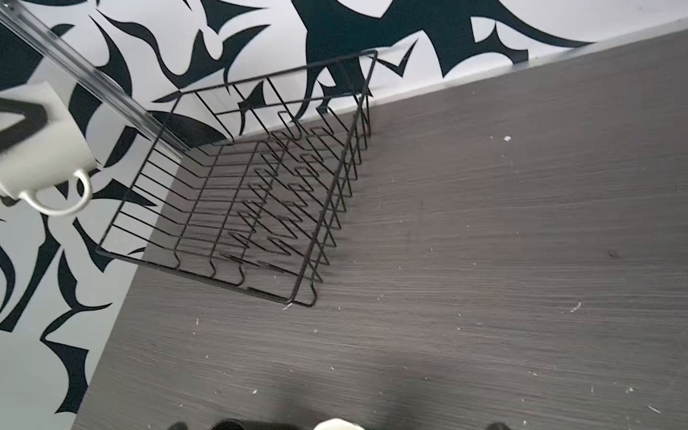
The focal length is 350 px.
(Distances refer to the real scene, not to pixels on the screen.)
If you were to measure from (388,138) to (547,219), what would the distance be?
26.5 cm

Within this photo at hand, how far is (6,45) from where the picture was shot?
0.619 metres

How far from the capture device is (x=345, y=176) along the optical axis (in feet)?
1.854

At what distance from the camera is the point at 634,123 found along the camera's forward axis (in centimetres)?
38.9

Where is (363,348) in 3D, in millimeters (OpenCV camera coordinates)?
(23, 152, 410)

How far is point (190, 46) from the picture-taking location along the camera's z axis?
648 millimetres

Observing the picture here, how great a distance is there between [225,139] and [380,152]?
43.8 centimetres

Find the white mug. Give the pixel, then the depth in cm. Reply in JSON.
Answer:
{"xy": [37, 154], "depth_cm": 31.2}

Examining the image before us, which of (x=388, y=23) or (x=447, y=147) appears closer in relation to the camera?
(x=447, y=147)

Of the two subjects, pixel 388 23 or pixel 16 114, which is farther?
pixel 388 23

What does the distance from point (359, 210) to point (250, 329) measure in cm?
23.1

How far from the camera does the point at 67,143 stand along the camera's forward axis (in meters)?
0.323

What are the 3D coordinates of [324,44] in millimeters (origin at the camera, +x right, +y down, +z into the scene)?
(-33, -255, 581)

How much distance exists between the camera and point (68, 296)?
0.654 meters

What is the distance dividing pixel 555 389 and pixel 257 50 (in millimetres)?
624

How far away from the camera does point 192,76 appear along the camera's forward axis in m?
0.703

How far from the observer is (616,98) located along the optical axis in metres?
0.413
